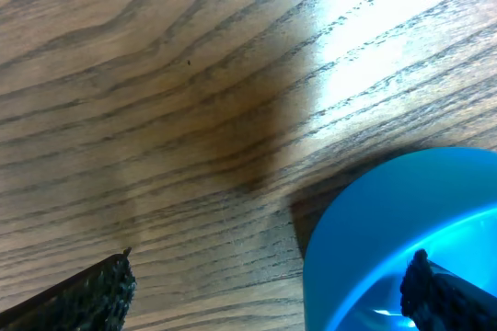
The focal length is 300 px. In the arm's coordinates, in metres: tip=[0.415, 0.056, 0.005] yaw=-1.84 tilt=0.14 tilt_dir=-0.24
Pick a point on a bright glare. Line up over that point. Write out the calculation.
Bright glare: pixel (374, 28)
Where the gripper would land: (272, 249)
Error right in the picture ≈ 0.029 m
Error up in the picture ≈ 0.072 m
Picture right, in the arm's axes = (cos(yaw), sin(yaw)) = (cos(-1.84), sin(-1.84)) = (-0.266, -0.964)
Picture up, in the arm's axes = (-sin(yaw), cos(yaw)) = (0.964, -0.266)
Move = error right · picture right + error up · picture up = 0.029 · (-0.266, -0.964) + 0.072 · (0.964, -0.266) = (0.062, -0.047) m
Goal = tip + move = (0.415, 0.056) + (0.062, -0.047) = (0.477, 0.009) m
Length of the move = √(0.062² + (-0.047)²) = 0.078 m
Already lined up (within 0.02 m)? 0.078 ≥ 0.02, so no
